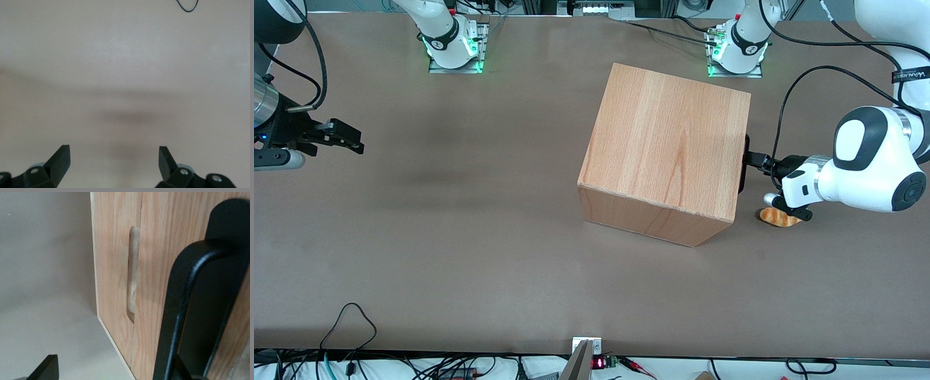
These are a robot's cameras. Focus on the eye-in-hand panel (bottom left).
What distance is the top drawer at column 200, row 266 from the camera at?
9.7 centimeters
What distance is pixel column 83, row 332 from the camera at?
42.2 centimeters
What distance is pixel column 193, row 319 from the camera at?
13.8 centimeters
What distance is pixel column 19, row 369 from the camera at?
39.1 centimeters
What distance is pixel column 161, row 224 from the camera at?
16.2 centimeters
What distance is pixel column 85, row 290 from the camera at?
37.8 centimeters
I want the depth gap: how far behind pixel column 172, row 336 is pixel column 160, row 212?
4.2 centimeters
